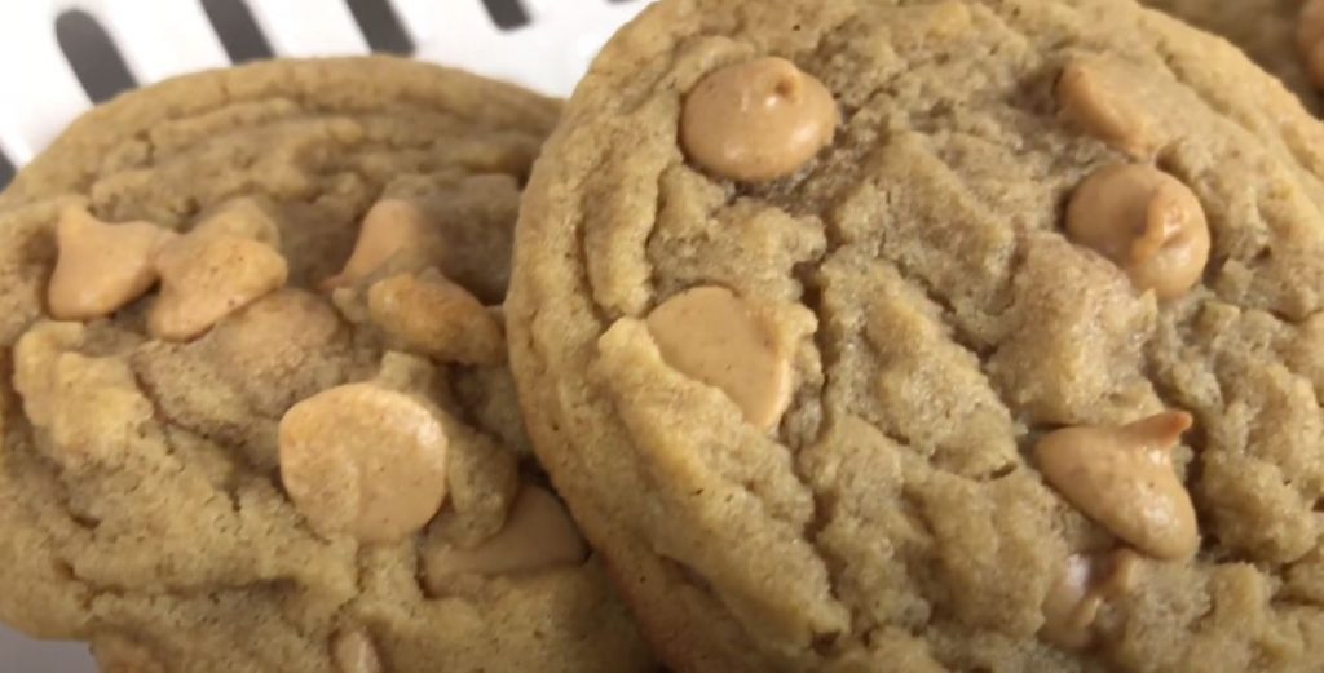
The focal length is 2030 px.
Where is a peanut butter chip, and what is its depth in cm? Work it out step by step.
Pixel: (365, 461)
Endpoints: (279, 429), (445, 494)
Size in pixels = √((445 − 279)² + (494 − 429)²) = 178 px
Physical size ≈ 1.0 cm
Distance from the camera = focal length × physical size / size in pixels = 2030 × 1.0 / 178 = 11.4 cm
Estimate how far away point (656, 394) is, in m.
0.114
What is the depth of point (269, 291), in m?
0.126
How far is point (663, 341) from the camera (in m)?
0.117
